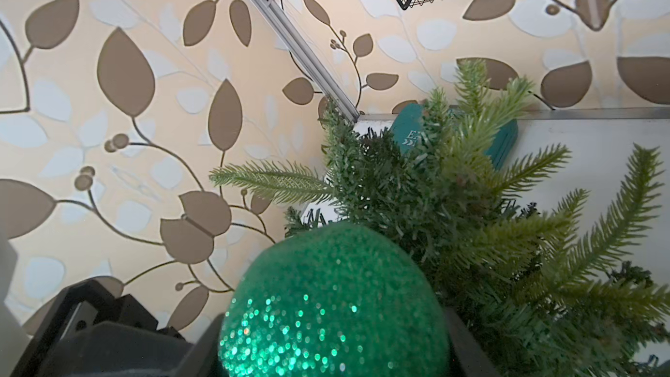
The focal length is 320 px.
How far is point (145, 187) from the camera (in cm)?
65.3
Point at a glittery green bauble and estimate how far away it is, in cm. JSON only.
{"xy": [335, 348], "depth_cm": 6.6}
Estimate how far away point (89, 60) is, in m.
0.58
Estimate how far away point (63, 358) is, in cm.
13.0
